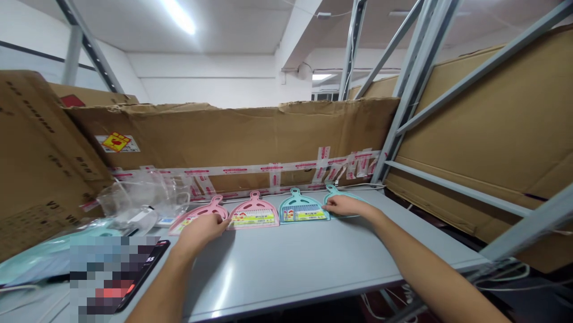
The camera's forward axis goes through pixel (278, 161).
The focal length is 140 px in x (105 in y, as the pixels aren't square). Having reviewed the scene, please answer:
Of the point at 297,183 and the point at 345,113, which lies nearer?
the point at 345,113

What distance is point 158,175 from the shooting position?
475mm

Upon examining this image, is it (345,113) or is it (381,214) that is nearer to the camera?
(381,214)

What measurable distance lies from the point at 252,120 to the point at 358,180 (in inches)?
23.82

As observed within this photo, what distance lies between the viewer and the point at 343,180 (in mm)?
677

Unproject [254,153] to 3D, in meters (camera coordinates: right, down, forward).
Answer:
(-0.082, -0.039, 0.495)

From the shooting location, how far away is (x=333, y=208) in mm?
452

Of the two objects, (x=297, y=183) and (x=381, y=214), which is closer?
(x=381, y=214)

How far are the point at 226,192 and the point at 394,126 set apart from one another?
2.404ft

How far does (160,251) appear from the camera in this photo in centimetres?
37.5

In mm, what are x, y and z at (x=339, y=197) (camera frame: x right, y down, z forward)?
(198, 150, 458)

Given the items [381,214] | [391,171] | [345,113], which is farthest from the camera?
[391,171]

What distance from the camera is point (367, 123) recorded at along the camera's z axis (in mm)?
524

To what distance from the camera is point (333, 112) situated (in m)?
0.466

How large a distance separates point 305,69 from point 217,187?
11.136 feet

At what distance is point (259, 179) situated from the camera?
1.957 ft

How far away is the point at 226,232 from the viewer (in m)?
0.446

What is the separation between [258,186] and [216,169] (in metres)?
0.199

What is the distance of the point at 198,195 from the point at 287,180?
0.376m

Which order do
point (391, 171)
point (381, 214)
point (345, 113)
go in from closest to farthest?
point (381, 214) < point (345, 113) < point (391, 171)

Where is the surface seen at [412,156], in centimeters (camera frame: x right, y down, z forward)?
(50.2, -2.9, 53.1)

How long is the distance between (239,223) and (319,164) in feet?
1.305

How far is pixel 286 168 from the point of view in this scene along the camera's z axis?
54.3 centimetres
